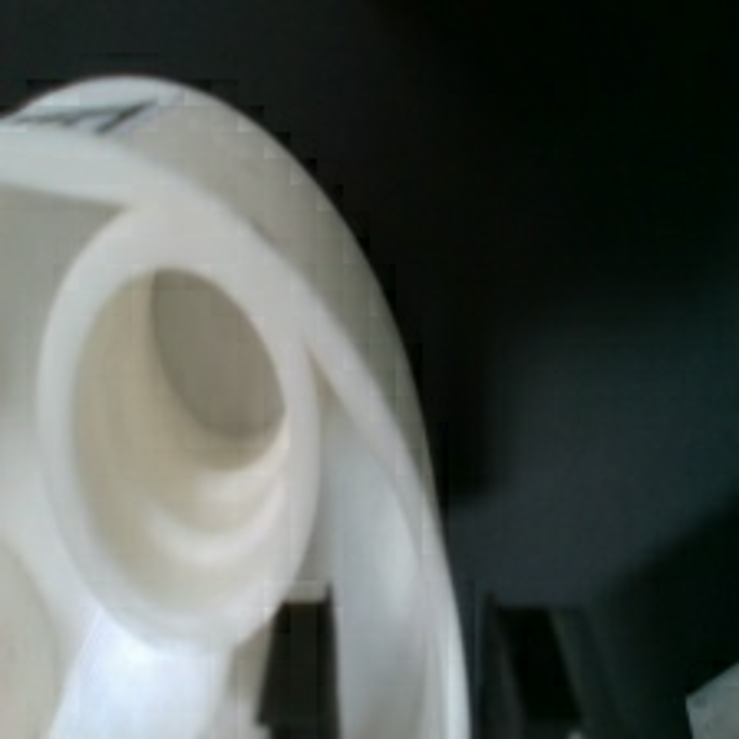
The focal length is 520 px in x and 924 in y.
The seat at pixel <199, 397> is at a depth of 86 mm.
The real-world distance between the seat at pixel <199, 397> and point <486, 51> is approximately 55 mm.
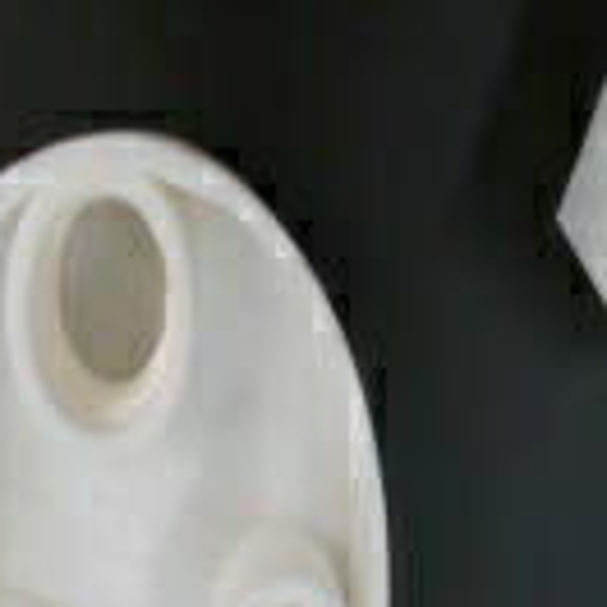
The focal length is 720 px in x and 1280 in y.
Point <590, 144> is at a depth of 168 mm.
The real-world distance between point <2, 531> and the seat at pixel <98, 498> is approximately 19 mm.
